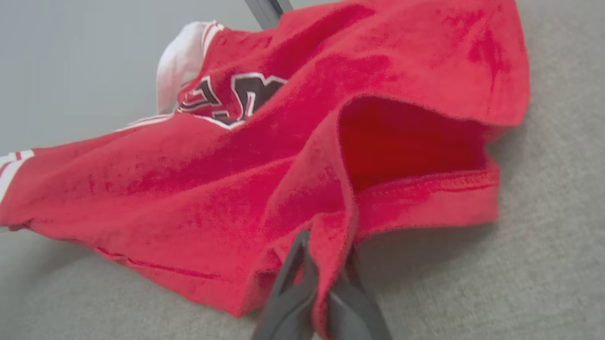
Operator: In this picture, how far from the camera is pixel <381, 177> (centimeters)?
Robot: 13.7
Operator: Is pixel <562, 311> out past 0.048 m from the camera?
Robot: yes
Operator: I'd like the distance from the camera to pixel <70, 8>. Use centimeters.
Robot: 63.7
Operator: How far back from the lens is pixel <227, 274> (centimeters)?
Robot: 15.4
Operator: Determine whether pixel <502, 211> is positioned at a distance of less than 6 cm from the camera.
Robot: no
